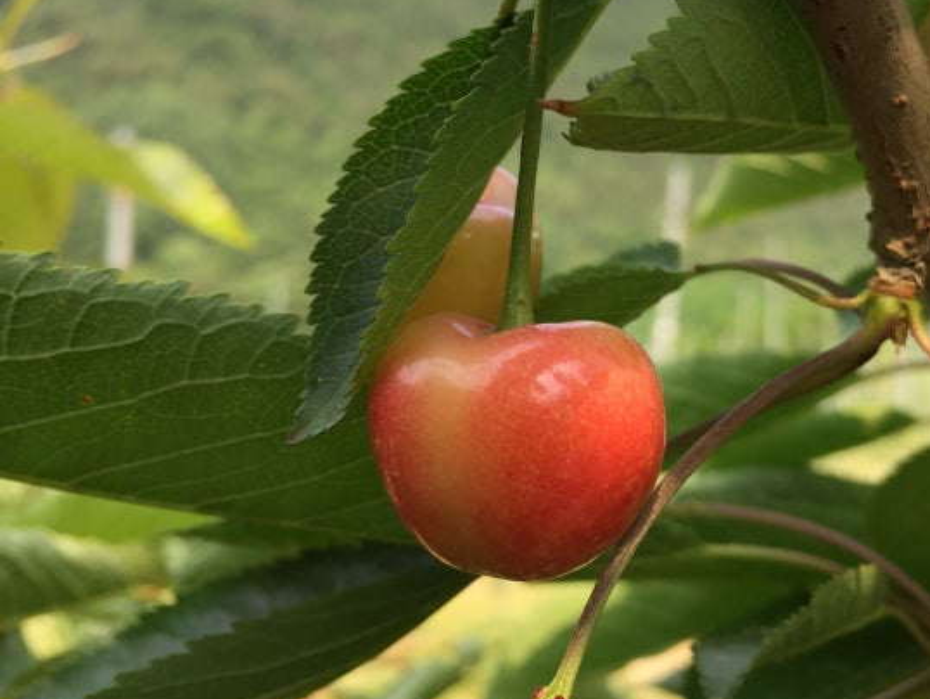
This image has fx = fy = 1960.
the ripe red cherry at [517, 442] grasp width: 21 mm
depth reading for the ripe red cherry at [517, 442]: 140 mm
nearest to cam (the cherry stem at [540, 54]|the thin twig at [830, 538]): the cherry stem
